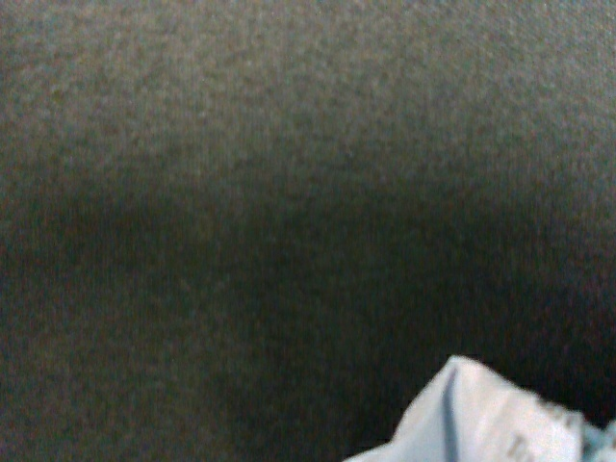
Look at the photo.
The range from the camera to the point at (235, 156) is 3.1 inches.
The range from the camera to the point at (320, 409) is 3.1 inches.
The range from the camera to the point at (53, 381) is 3.1 inches.
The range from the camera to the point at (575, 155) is 3.0 inches.
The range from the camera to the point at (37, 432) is 3.1 inches.
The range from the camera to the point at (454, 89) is 3.0 inches.
